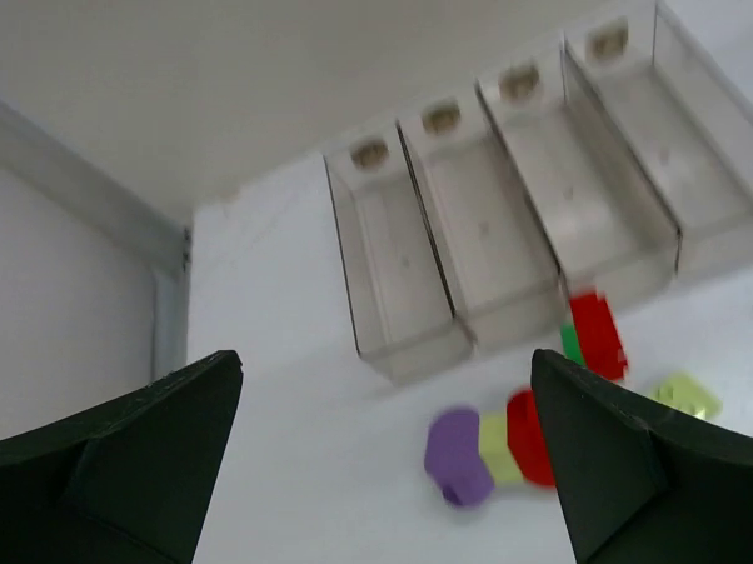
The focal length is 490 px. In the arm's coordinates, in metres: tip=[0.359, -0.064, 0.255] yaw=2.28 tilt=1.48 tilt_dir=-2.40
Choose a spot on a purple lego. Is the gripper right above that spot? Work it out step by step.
Purple lego: pixel (454, 465)
Where the gripper would land: (522, 505)
Gap right in the image ≈ -0.030 m
Gap up in the image ≈ 0.017 m
Image right, in the arm's axes = (cos(yaw), sin(yaw)) = (cos(2.28), sin(2.28)) = (-0.651, 0.759)
Image up, in the arm's axes = (-sin(yaw), cos(yaw)) = (-0.759, -0.651)
Move = gap right × image right + gap up × image up = -0.030 × (-0.651, 0.759) + 0.017 × (-0.759, -0.651) = (0.007, -0.034) m
Target = tip + move = (0.359, -0.064) + (0.007, -0.034) = (0.366, -0.098) m
Length of the move = √(0.007² + (-0.034)²) = 0.035 m
Lined up (within 0.02 m)? 0.035 ≥ 0.02, so no
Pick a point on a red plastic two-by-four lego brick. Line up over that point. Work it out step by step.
Red plastic two-by-four lego brick: pixel (527, 443)
Where the gripper would land: (522, 505)
Gap right in the image ≈ 0.017 m
Gap up in the image ≈ 0.024 m
Image right, in the arm's axes = (cos(yaw), sin(yaw)) = (cos(2.28), sin(2.28)) = (-0.651, 0.759)
Image up, in the arm's axes = (-sin(yaw), cos(yaw)) = (-0.759, -0.651)
Move = gap right × image right + gap up × image up = 0.017 × (-0.651, 0.759) + 0.024 × (-0.759, -0.651) = (-0.029, -0.003) m
Target = tip + move = (0.359, -0.064) + (-0.029, -0.003) = (0.330, -0.067) m
Length of the move = √((-0.029)² + (-0.003)²) = 0.029 m
Lined up to begin with (within 0.02 m)? 0.029 ≥ 0.02, so no
